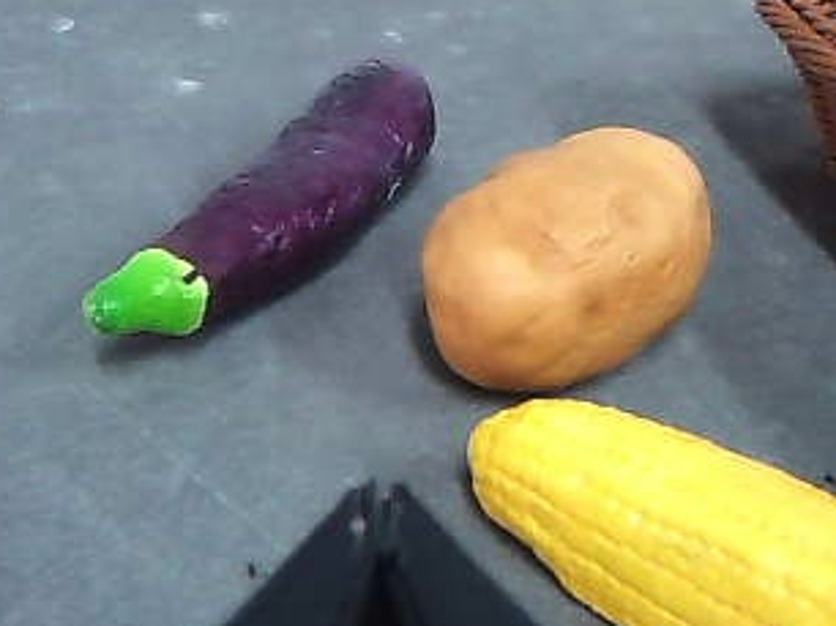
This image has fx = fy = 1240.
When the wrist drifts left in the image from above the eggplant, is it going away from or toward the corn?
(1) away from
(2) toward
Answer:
1
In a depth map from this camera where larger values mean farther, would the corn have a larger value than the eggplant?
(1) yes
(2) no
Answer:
2
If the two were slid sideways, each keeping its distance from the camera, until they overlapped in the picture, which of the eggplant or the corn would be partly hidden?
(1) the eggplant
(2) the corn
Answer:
1
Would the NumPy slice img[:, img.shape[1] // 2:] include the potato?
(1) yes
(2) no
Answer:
1
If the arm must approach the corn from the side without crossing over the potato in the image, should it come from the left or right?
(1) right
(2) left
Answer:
1
